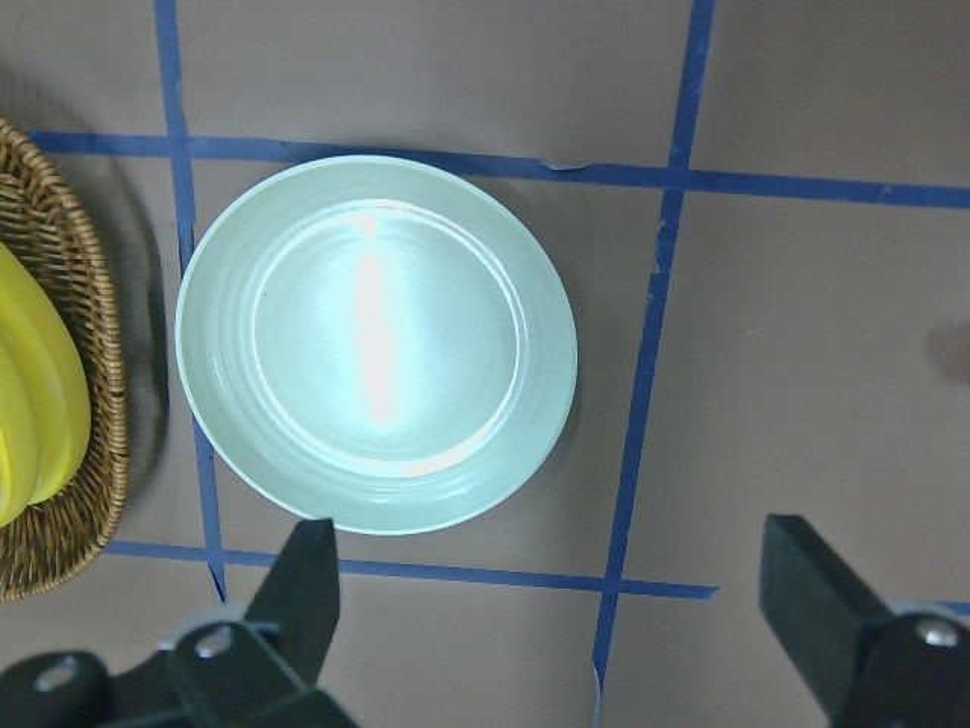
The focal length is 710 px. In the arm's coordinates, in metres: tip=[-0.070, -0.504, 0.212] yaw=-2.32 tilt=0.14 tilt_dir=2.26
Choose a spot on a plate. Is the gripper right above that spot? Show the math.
Plate: pixel (375, 332)
Spot straight below the gripper: (536, 305)
Gap right in the picture ≈ -0.082 m
Gap up in the picture ≈ -0.018 m
Picture right, in the arm's axes = (cos(yaw), sin(yaw)) = (cos(-2.32), sin(-2.32)) = (-0.681, -0.732)
Picture up, in the arm's axes = (-sin(yaw), cos(yaw)) = (0.732, -0.681)
Move = gap right × picture right + gap up × picture up = -0.082 × (-0.681, -0.732) + (-0.018) × (0.732, -0.681) = (0.043, 0.072) m
Target = tip + move = (-0.070, -0.504) + (0.043, 0.072) = (-0.027, -0.432) m
Length of the move = √(0.043² + 0.072²) = 0.084 m
Lined up (within 0.02 m)? 0.084 ≥ 0.02, so no
